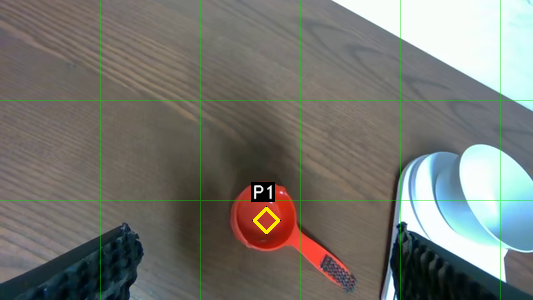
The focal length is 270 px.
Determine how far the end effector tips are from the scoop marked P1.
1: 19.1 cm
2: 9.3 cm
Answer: 1
